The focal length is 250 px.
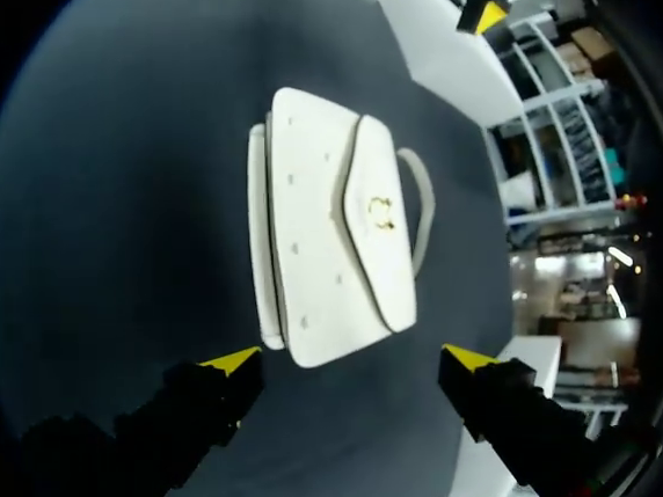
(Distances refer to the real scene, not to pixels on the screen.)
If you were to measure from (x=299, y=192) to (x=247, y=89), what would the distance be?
151mm

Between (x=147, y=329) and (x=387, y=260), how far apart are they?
0.648ft

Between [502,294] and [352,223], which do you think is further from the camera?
[502,294]

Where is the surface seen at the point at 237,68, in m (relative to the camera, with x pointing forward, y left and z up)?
(0.200, 0.106, 0.194)

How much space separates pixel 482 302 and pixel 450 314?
0.13 m

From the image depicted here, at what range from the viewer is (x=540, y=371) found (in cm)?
31.0

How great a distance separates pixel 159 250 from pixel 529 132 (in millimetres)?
2880

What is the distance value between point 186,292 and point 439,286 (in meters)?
0.31

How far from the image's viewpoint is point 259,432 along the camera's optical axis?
0.17 meters

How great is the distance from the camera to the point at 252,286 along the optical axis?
190 millimetres

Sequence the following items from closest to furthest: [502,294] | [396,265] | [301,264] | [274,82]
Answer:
[301,264], [396,265], [274,82], [502,294]

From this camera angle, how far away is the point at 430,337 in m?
0.30

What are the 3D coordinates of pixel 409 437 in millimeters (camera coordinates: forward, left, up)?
(261, -106, -268)

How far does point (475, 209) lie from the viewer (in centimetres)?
41.6

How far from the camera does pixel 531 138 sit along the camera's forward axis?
5.514ft

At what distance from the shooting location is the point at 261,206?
0.20m

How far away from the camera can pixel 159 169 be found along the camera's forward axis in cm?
15.8

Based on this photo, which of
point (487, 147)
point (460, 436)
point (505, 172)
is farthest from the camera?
point (505, 172)

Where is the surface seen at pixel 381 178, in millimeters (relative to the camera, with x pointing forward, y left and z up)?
(202, -42, 60)

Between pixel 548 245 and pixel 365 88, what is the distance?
2510 millimetres

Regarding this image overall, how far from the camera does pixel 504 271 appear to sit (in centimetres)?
48.0

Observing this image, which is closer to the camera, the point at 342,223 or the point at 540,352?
the point at 342,223

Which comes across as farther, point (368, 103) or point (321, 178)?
point (368, 103)
